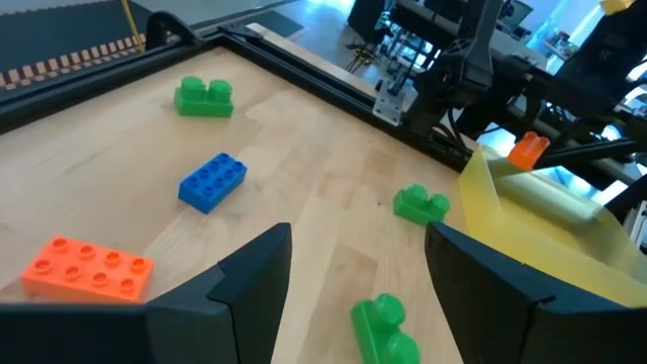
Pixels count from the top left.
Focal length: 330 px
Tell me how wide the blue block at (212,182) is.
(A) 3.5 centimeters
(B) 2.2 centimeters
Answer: (A)
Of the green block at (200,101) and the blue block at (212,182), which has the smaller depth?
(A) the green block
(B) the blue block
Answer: (B)
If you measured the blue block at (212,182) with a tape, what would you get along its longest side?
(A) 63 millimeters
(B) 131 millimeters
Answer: (A)
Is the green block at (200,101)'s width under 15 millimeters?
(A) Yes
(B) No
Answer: (B)
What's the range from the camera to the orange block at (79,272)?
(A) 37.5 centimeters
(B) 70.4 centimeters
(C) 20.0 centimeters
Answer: (C)
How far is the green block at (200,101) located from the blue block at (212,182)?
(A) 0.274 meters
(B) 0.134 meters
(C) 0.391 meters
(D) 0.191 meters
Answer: (B)
